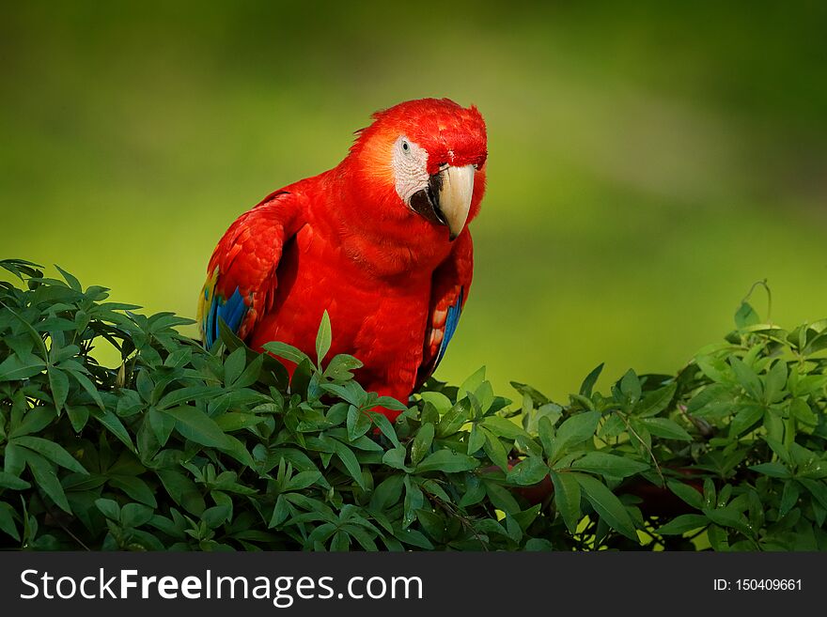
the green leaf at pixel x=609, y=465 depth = 1.2 m
